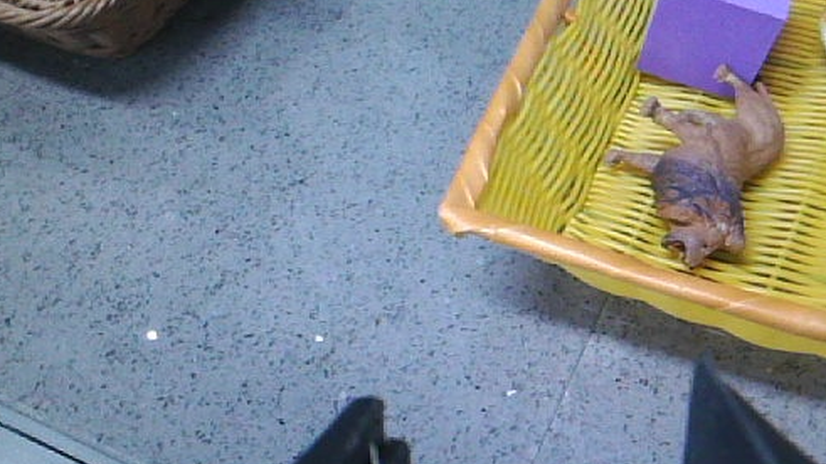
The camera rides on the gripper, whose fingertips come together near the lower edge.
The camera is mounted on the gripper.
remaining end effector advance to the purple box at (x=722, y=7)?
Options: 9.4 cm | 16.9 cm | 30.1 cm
30.1 cm
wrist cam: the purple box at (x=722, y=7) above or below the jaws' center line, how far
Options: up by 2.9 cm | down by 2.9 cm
up by 2.9 cm
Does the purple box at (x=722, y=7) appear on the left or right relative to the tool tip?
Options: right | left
right
